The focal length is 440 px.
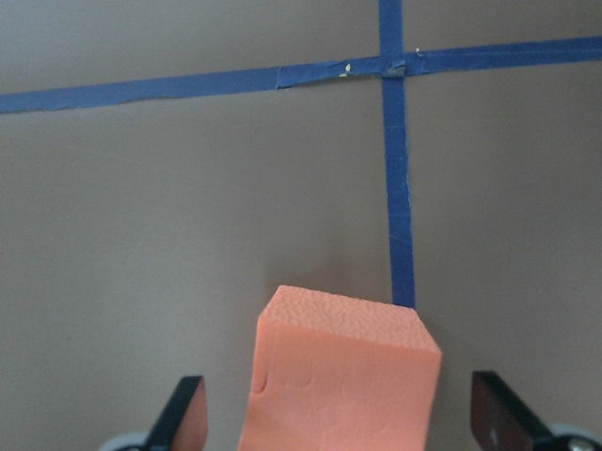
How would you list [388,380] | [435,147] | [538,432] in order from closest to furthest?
[538,432]
[388,380]
[435,147]

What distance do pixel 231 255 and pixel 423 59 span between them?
119 millimetres

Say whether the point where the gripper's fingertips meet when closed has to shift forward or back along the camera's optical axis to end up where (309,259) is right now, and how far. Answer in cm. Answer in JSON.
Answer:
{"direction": "forward", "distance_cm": 3.3}

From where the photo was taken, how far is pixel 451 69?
185 mm

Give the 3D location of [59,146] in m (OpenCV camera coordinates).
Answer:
(-0.111, -0.037, 0.199)

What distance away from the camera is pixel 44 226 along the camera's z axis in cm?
20.2

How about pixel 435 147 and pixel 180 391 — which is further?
pixel 435 147

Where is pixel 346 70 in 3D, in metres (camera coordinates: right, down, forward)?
(0.019, -0.067, 0.187)

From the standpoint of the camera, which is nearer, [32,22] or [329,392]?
[329,392]

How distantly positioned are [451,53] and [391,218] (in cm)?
7.4

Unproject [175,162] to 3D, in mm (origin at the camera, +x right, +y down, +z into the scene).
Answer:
(-57, -29, 196)

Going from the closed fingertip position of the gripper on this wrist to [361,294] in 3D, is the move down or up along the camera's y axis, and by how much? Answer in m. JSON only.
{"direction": "up", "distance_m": 0.028}

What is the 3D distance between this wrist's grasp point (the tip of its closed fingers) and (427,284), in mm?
62

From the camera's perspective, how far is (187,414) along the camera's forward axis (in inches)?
4.90

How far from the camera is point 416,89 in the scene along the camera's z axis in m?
0.187

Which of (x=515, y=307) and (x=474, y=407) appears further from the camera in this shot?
(x=515, y=307)

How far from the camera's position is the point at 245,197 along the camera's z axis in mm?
194

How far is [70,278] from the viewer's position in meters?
0.202

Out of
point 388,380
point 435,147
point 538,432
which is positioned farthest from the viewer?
point 435,147

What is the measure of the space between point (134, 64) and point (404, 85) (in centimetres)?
12.0

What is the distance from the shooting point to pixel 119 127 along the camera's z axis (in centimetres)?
19.7

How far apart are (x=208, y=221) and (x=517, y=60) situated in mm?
149

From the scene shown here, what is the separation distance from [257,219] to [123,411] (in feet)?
0.361

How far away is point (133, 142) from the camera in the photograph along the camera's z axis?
197 mm

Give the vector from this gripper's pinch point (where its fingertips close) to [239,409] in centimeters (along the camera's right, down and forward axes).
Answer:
(-4.1, 2.5, 3.9)

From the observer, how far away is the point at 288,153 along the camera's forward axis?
192 millimetres

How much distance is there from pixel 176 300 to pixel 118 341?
34 mm
